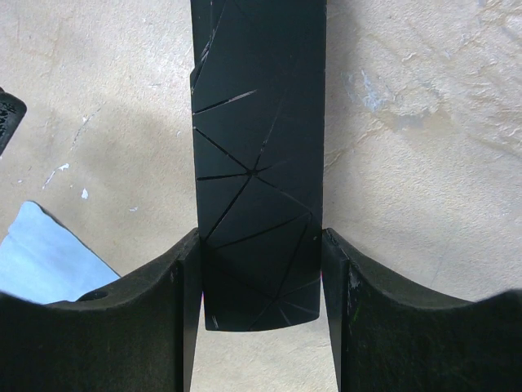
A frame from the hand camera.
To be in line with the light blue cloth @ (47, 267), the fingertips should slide 16.0 cm left.
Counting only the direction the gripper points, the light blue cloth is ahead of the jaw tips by 2.7 cm.
